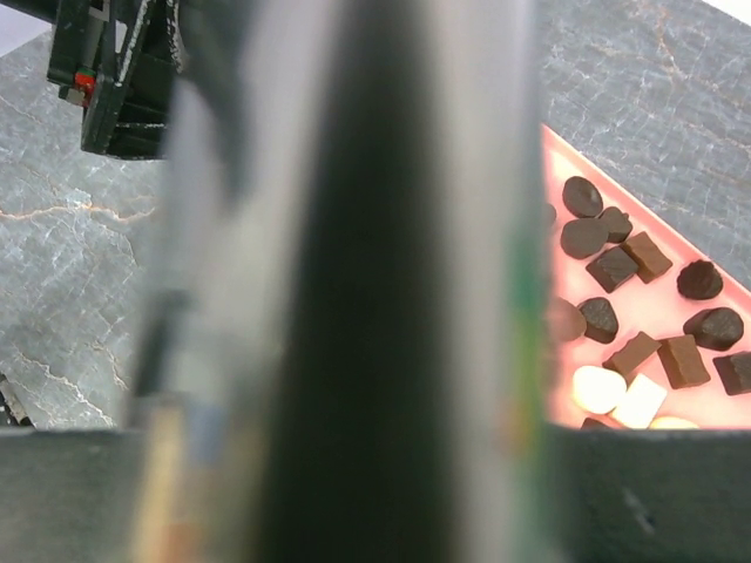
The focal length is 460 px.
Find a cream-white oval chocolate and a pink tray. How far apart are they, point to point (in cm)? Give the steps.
Cream-white oval chocolate: at (599, 386), depth ≈ 30.1 cm
Pink tray: at (653, 307), depth ≈ 33.7 cm
Gap in the image plane ≈ 7.7 cm
Depth gap = 33.7 - 30.1 = 3.6 cm
Straight-line distance = √(gap in the image plane² + depth gap²) = √(7.7² + 3.6²) = 8.5 cm
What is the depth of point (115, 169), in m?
0.410
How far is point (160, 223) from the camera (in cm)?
38.8
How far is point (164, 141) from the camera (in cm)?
24.0
